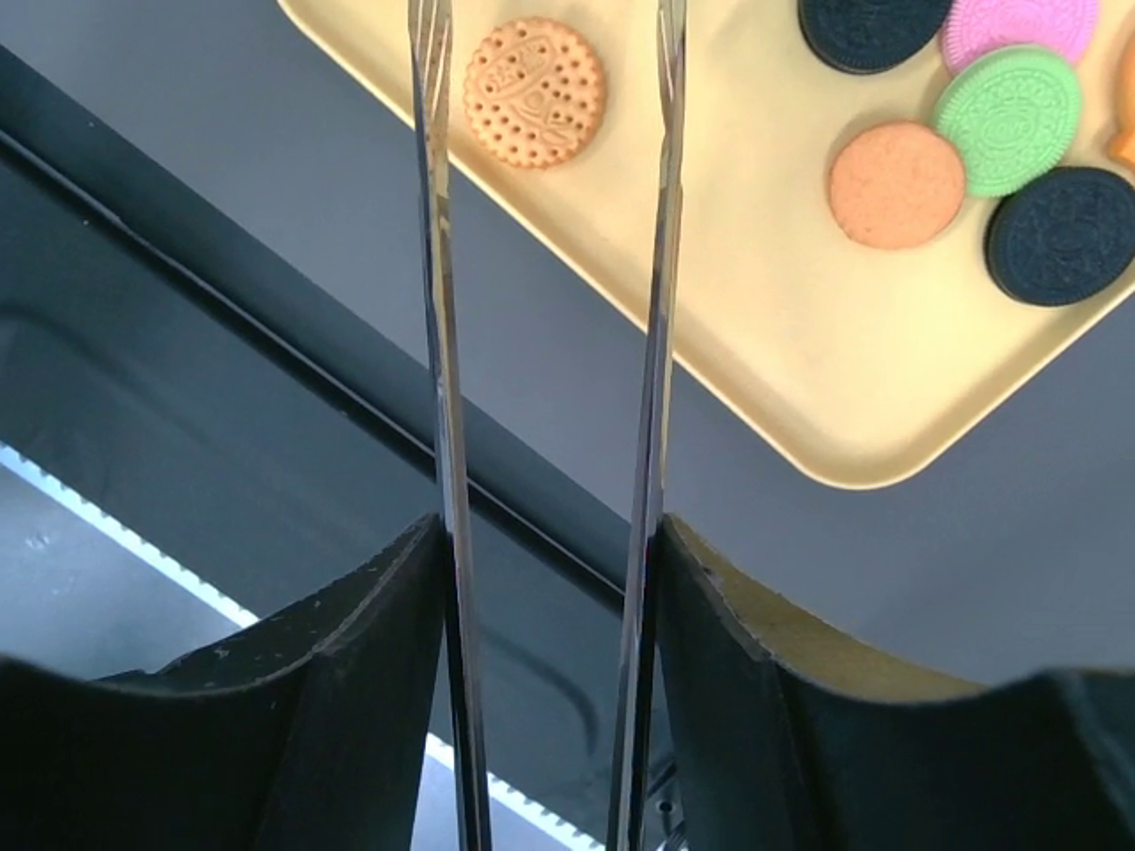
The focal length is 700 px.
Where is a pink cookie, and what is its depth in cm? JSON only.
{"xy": [983, 27], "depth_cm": 21.7}
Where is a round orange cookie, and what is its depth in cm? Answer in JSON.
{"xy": [534, 78], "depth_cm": 23.4}
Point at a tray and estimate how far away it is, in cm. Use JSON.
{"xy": [861, 355], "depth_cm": 26.3}
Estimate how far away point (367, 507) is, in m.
0.310
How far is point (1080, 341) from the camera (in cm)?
25.4
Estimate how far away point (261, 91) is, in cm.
25.7
